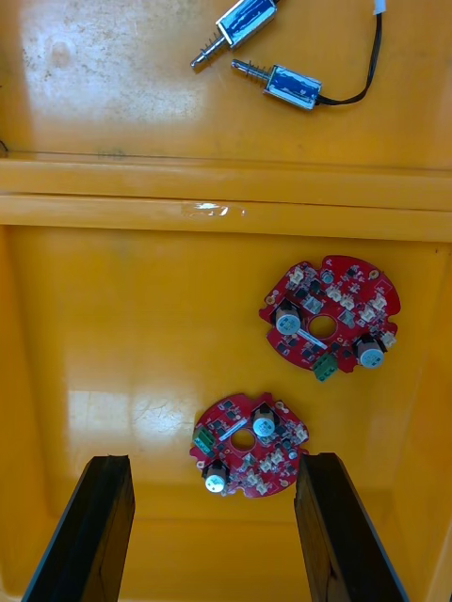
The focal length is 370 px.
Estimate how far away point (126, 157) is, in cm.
23.3
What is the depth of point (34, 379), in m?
0.29
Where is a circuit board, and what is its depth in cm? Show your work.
Pixel: (272, 465)
Edge pixels: (213, 406), (288, 485)
Span in the image = sqrt((288 - 213)^2 + (485 - 406)^2) = 109 px
Real span ≈ 9.0 cm
Depth = focal length * real span / span in the image = 370 * 9.0 / 109 = 30.6 cm
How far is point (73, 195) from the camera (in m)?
0.18
